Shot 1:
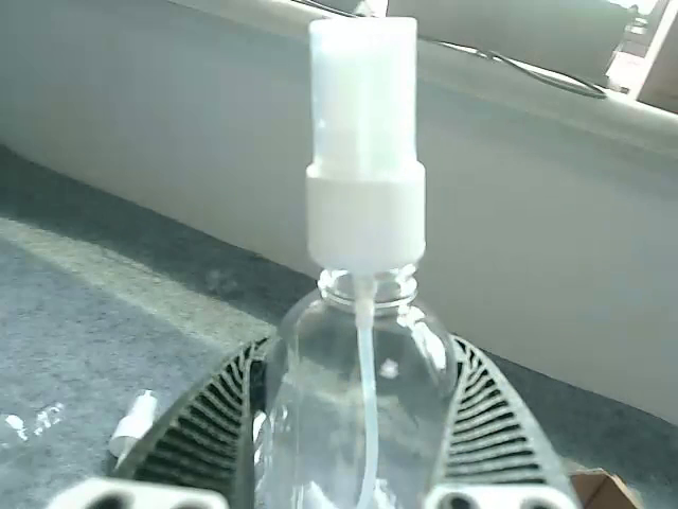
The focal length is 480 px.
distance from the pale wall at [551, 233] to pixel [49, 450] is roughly 0.422 meters
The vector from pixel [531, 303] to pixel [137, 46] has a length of 0.494 meters.
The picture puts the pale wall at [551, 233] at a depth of 0.443 meters.
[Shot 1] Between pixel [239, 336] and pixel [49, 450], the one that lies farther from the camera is pixel [239, 336].
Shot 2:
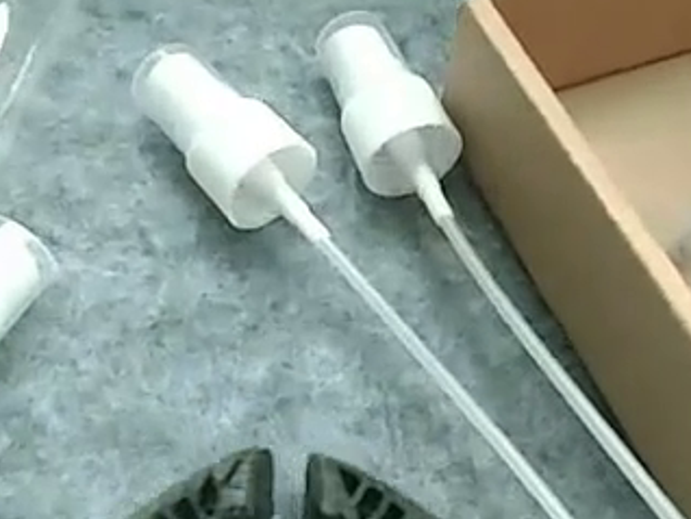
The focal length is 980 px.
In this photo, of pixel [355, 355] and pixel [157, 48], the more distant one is pixel [157, 48].
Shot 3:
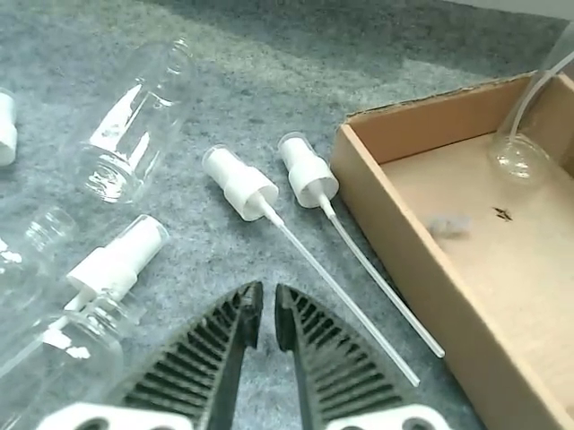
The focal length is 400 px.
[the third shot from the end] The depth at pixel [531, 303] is 0.465 meters.
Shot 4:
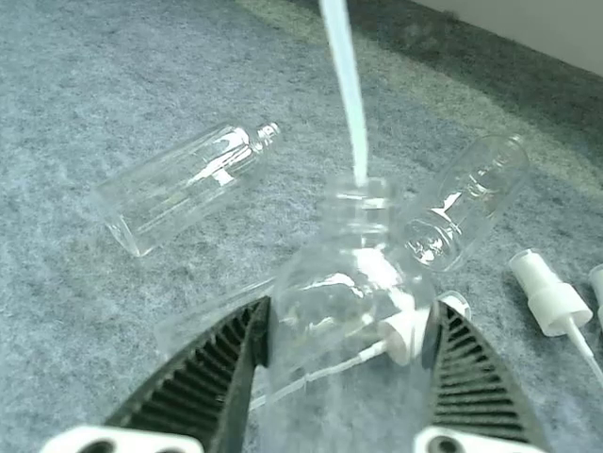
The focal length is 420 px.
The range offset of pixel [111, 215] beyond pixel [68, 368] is 0.056 meters.
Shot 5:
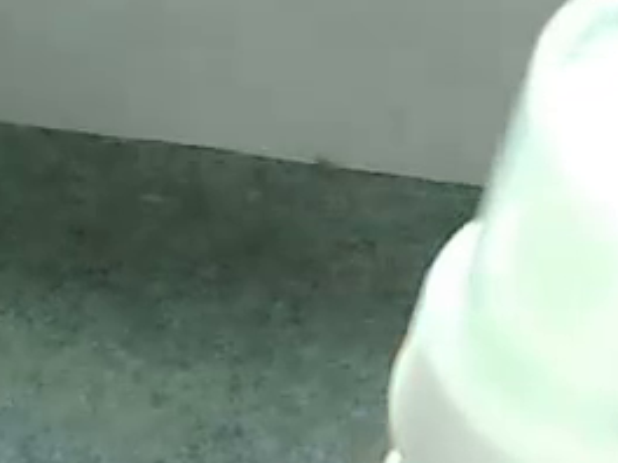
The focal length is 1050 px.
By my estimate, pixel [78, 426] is 0.362 meters from the camera.
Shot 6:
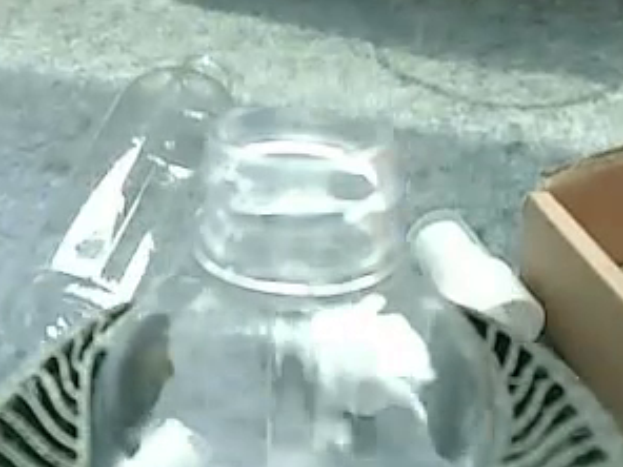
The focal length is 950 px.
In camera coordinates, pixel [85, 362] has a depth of 0.106 meters.
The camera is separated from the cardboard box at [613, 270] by 0.210 meters.
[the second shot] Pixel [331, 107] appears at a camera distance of 0.231 meters.
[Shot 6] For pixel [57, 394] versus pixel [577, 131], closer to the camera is pixel [57, 394].
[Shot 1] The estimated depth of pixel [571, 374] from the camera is 0.474 meters.
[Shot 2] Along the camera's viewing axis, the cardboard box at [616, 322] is 0.179 meters out.
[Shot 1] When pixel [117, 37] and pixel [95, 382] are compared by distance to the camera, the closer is pixel [95, 382].
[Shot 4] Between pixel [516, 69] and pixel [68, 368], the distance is 0.395 meters.
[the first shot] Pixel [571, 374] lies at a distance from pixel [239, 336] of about 0.324 meters.
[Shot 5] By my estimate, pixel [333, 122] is 0.472 meters from the camera.
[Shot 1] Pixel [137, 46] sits 0.521 meters from the camera.
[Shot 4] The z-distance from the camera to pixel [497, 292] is 0.223 meters.
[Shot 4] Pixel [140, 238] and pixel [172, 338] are 0.064 meters apart.
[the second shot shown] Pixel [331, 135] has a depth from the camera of 0.226 meters.
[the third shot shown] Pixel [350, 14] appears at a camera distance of 0.332 meters.
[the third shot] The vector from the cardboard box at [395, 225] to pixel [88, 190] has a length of 0.151 meters.
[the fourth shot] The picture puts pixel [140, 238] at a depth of 0.232 meters.
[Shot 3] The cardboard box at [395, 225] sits 0.175 meters from the camera.
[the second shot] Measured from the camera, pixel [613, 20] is 0.224 meters away.
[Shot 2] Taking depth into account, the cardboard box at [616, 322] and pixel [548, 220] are 0.025 meters apart.
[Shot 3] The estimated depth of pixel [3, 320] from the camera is 0.166 meters.
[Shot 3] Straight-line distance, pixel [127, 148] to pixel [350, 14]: 0.224 meters.
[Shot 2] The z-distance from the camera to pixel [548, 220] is 0.190 meters.
